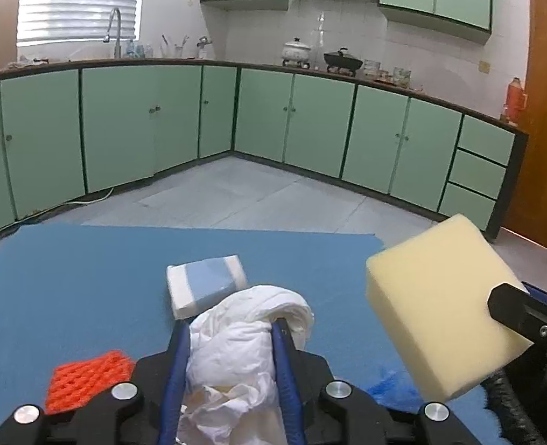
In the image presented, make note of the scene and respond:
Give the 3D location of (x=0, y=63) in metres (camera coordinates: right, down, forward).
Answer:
(-1.217, -0.779, 0.997)

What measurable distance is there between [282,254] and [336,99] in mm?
1879

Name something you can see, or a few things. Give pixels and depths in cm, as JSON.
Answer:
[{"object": "mat", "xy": [68, 296], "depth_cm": 29.5}, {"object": "white tissue", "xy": [252, 361], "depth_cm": 10.6}]

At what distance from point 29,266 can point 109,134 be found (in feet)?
4.688

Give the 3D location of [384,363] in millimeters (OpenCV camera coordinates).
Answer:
(110, 132, 283)

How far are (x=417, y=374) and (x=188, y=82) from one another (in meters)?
2.101

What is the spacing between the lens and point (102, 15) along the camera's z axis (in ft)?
5.371

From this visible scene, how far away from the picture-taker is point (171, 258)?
1.280 ft

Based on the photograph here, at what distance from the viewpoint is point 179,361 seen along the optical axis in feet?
0.298

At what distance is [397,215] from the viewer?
1963mm

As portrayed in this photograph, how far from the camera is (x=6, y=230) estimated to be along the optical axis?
3.793 feet

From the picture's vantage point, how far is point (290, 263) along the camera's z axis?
16.48 inches

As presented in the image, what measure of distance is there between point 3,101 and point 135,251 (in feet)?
3.997

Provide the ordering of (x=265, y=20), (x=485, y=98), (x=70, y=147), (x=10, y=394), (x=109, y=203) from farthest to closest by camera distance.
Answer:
(x=265, y=20), (x=485, y=98), (x=109, y=203), (x=70, y=147), (x=10, y=394)

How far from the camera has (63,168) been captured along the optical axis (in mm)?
1357

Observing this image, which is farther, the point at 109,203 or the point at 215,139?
the point at 215,139

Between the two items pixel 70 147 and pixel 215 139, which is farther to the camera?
pixel 215 139

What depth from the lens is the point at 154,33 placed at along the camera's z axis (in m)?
2.058
